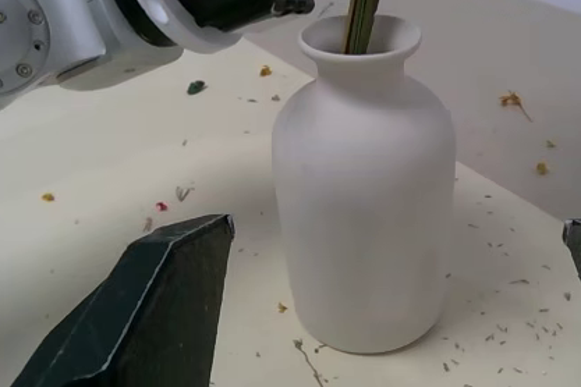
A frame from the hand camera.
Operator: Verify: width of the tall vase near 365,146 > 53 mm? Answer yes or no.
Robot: yes
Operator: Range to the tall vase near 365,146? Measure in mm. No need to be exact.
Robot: Relative to the camera, the tall vase near 365,146 sits at a depth of 199 mm.
